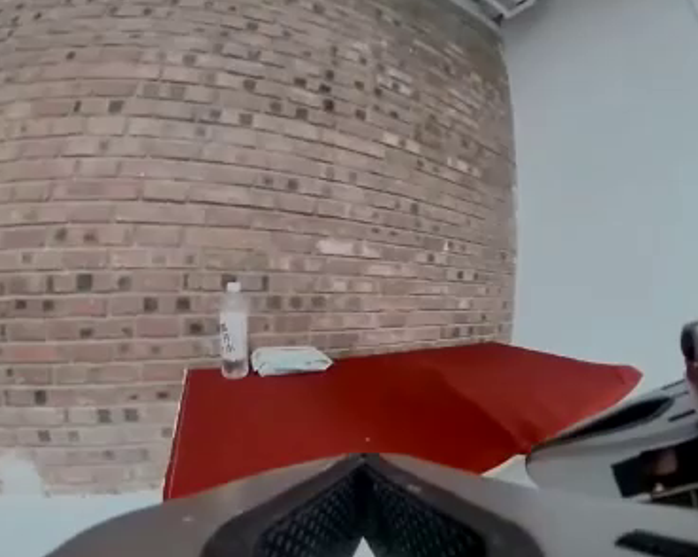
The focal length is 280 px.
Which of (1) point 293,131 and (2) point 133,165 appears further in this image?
(1) point 293,131

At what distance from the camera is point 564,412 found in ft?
1.43

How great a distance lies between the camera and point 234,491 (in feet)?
0.23

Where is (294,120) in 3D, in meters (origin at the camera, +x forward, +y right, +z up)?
(0.831, -0.164, 0.488)

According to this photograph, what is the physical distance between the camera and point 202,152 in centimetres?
71.2

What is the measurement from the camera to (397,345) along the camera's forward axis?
3.248 feet

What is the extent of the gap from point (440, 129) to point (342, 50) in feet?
1.61

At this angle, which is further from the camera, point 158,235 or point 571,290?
point 571,290

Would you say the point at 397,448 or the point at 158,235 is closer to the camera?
the point at 397,448

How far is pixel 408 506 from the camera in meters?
0.07

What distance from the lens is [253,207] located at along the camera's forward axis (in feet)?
2.54

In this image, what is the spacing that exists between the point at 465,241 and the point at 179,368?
44.44 inches

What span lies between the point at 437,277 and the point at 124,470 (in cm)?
122.2

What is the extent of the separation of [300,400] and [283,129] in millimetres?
752

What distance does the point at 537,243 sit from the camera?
1.24m

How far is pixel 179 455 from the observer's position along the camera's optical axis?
0.30 metres

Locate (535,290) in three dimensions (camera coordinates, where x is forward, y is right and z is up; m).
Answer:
(1.233, 0.894, -0.042)
